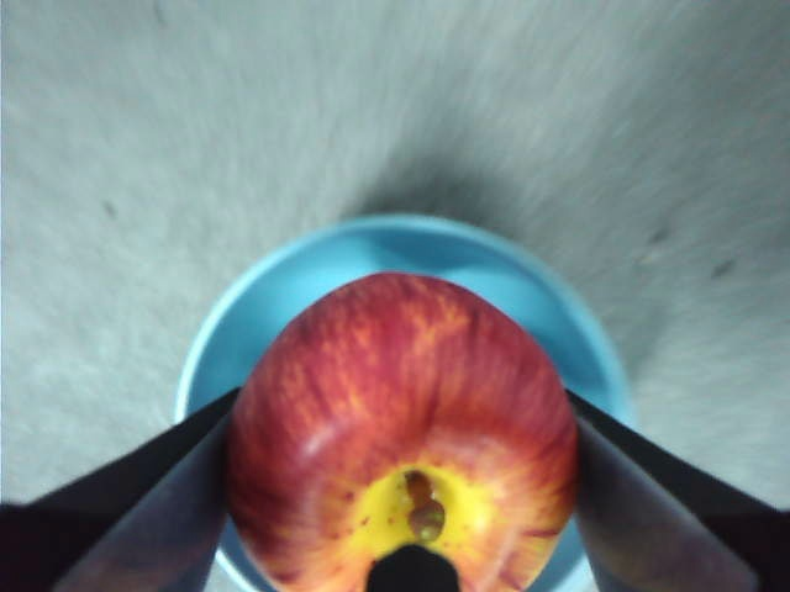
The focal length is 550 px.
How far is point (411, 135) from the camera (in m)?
0.195
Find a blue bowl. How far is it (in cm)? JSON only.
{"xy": [453, 252], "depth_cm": 15.6}
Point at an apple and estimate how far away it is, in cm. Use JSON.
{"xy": [401, 418], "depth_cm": 8.8}
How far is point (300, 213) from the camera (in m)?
0.201
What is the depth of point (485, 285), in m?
0.171
